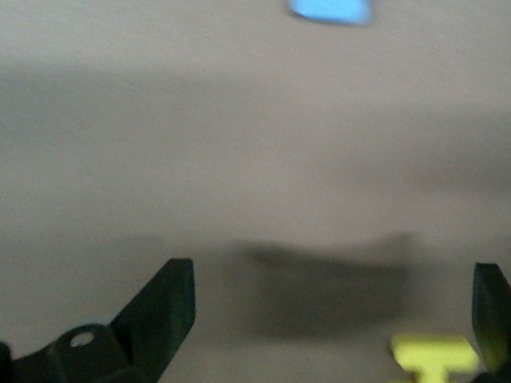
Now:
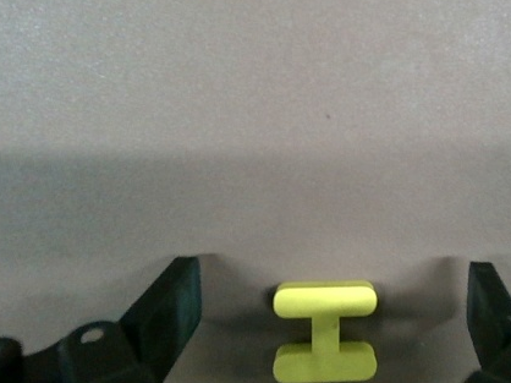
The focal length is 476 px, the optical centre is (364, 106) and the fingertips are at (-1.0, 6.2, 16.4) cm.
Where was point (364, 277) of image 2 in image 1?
[461, 334]
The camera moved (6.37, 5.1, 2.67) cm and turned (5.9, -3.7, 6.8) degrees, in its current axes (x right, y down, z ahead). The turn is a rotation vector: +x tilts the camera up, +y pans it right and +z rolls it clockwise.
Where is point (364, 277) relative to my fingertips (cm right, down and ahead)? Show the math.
Same point in image 1: (461, 334)
Lens distortion: small
Corrected for the turn = (461, 334) rotated by (-5.9, 3.7, -6.8) degrees = (532, 386)
Shift in x = 532 - 364 = 168 px
Pixels from centre = 532 - 364 = 168 px
Depth = (focal length * move right - pixels from centre * move ahead) / shift = (476 * 6.37 - 168 * 2.67) / 168 = (3032.12 - 448.56) / 168 = 2583.56 / 168 = 15.4 cm
Right of the camera = (x - centre x) * depth / focal length = (364 - 364) * 15.4 / 476 = 0.0 cm
Down from the camera = (y - centre y) * depth / focal length = (277 - 106) * 15.4 / 476 = 5.5 cm
Offset = (right, down, depth) - fingertips = (0.0, 5.5, 15.4) - (-1.0, 6.2, 16.4) = (1.0, -0.7, -1.0) cm
If I closed now, would that point be between the fingertips? yes
